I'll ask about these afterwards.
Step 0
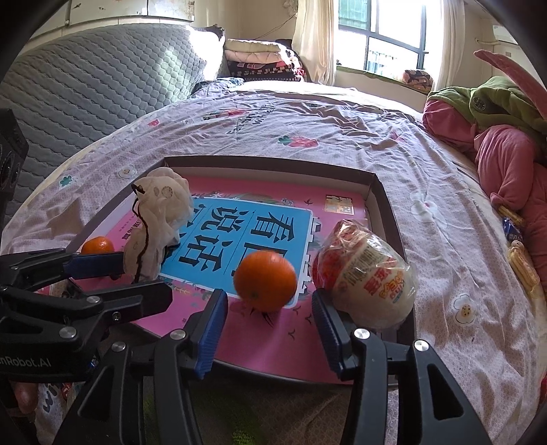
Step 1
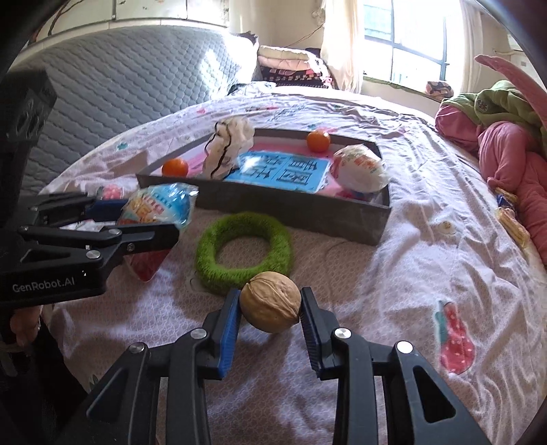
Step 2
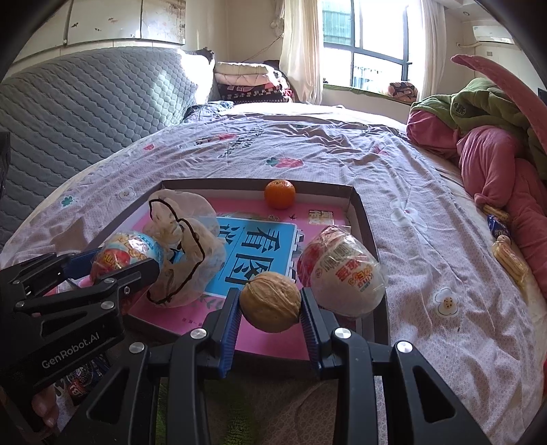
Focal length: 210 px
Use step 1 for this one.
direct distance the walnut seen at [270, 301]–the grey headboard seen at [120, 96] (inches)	37.5
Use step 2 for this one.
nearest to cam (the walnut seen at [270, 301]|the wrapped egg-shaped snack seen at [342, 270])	walnut
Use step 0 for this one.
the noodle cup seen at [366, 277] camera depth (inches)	3.9
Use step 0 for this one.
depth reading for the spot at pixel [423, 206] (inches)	8.7
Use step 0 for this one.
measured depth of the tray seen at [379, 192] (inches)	8.0
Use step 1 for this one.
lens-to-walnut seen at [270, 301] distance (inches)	3.9
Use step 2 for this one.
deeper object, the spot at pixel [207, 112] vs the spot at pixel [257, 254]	spot at pixel [207, 112]
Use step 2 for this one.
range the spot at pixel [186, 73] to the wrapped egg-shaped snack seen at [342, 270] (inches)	62.3
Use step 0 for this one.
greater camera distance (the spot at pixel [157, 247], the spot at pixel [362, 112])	spot at pixel [362, 112]
